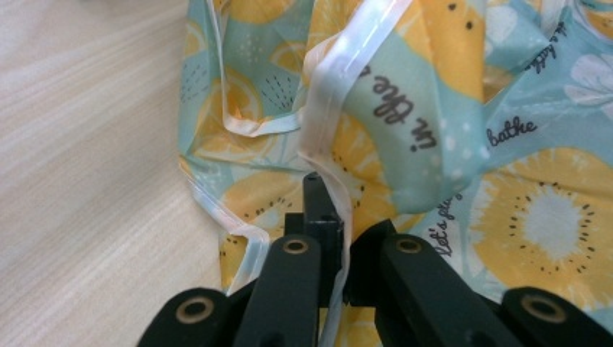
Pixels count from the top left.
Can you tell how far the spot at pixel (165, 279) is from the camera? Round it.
Roughly 13 cm.
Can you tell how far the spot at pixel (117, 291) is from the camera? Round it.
Roughly 12 cm.
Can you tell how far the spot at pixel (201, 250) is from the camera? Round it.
Roughly 13 cm.
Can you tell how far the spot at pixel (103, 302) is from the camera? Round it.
Roughly 12 cm.
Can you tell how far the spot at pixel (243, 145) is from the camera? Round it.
Roughly 15 cm.
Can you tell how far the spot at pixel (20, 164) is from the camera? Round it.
Roughly 13 cm.
